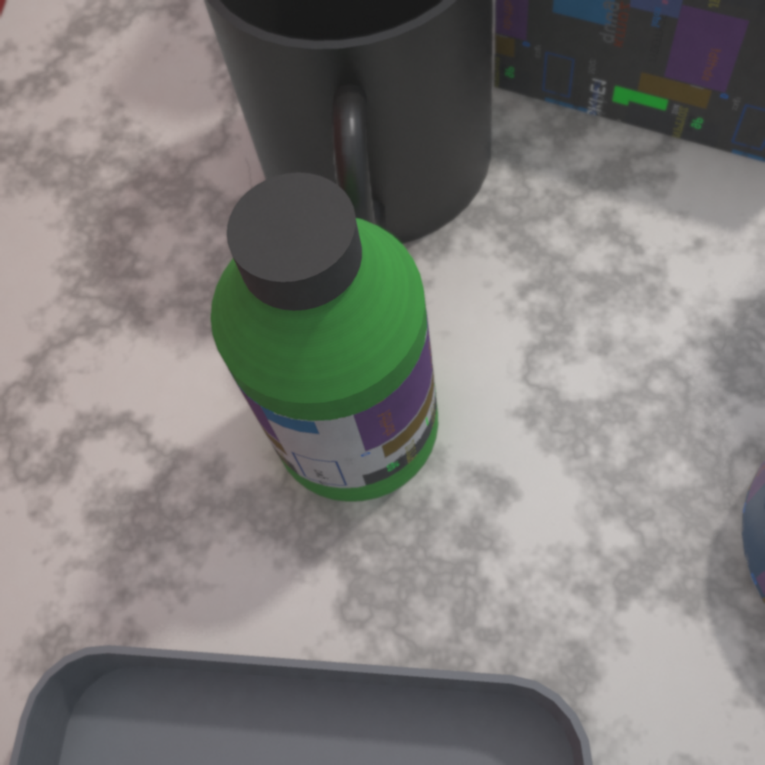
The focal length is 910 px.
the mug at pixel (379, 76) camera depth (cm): 26.4
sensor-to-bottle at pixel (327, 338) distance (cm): 21.9
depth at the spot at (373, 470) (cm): 27.7
